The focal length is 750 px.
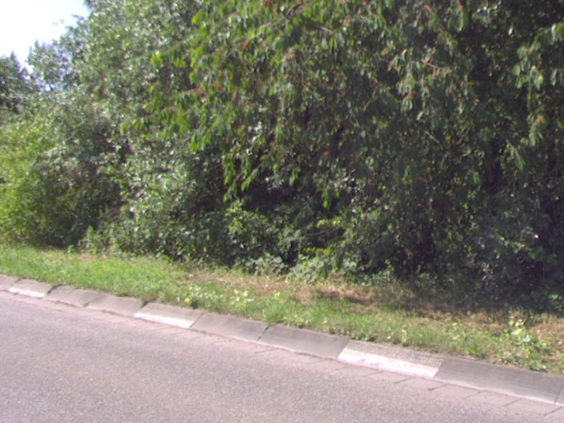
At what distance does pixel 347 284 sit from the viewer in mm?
11187

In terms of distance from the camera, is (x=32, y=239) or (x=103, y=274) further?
(x=32, y=239)

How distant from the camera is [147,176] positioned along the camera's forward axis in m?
12.7

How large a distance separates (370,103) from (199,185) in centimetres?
501

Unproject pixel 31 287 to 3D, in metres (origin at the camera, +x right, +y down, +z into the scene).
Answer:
(-3.29, 0.97, 10.49)

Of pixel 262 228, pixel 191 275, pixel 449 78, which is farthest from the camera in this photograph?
pixel 262 228

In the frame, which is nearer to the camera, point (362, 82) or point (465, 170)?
point (362, 82)

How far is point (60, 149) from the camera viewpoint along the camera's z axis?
1658 centimetres

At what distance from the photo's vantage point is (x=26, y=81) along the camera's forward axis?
36.4 metres

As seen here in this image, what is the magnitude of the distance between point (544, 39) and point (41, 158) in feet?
37.8

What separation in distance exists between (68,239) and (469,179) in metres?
9.60

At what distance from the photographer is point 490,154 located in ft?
37.0

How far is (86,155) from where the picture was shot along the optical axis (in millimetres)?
15780

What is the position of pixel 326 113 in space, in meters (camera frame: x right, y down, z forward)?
(0.63, -1.32, 10.37)

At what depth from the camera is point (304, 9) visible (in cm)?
863

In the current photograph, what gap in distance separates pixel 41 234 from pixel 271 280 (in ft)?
23.4

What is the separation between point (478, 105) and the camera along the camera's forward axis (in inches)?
341

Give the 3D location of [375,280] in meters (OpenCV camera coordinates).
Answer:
(1.50, 1.05, 11.88)

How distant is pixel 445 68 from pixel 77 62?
834 centimetres

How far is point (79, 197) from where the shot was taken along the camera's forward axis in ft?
53.9

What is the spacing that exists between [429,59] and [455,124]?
1.20 meters

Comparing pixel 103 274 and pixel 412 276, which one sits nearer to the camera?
pixel 103 274

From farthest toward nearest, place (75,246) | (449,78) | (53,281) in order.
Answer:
(75,246), (53,281), (449,78)
